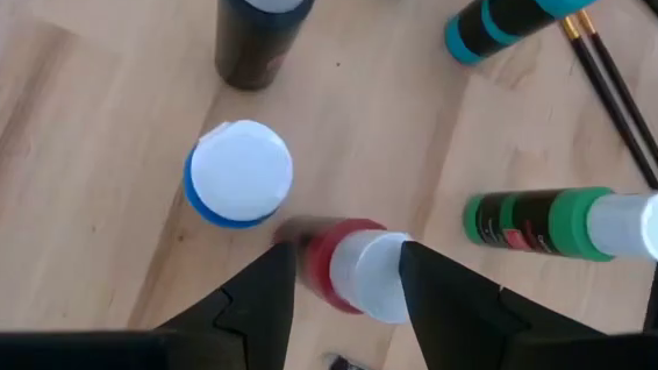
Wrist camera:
- Going to the dark bottle near (262, 7) after the white cap near (634, 221), would the gripper head left or right?
- left
- With image rows numbered from the top starting at zero, is the row number of the white cap near (634, 221) smaller than that of the dark bottle near (262, 7)?
- no
- A bar sliding in from the left side of the image would reach which one last, the white cap near (634, 221) or the dark bottle near (262, 7)?
- the white cap
